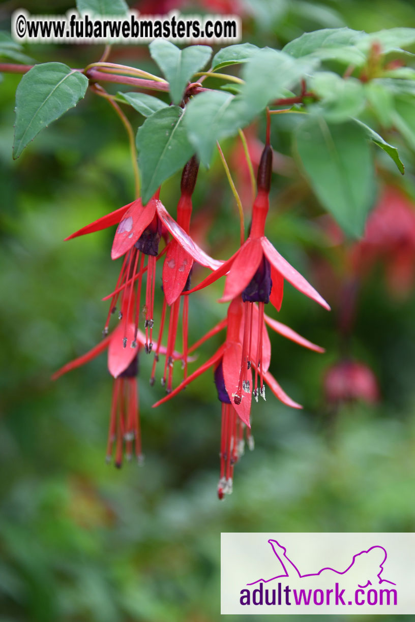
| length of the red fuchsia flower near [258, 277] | 5.7 cm |
